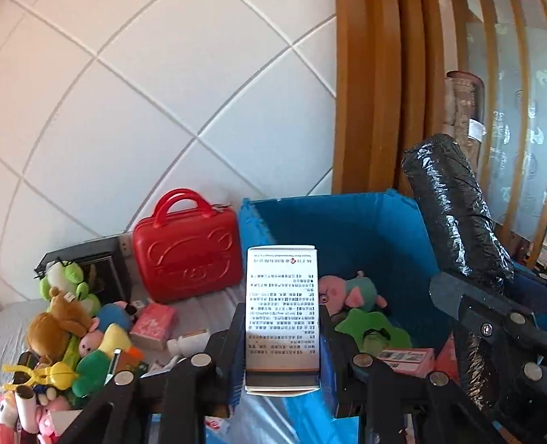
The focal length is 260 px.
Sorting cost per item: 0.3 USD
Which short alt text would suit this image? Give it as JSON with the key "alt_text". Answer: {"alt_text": "Black robot grippers hold a printed carton in front of a table of plush toys and an open bin"}
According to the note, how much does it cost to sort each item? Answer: Sorting each item costs 0.3 USD.
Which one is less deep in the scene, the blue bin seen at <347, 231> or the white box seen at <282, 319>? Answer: Looks like the white box.
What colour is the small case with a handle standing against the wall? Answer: Red
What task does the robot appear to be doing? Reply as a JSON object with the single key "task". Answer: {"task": "holding up a printed carton, apparently while sorting mixed items between a table and a bin"}
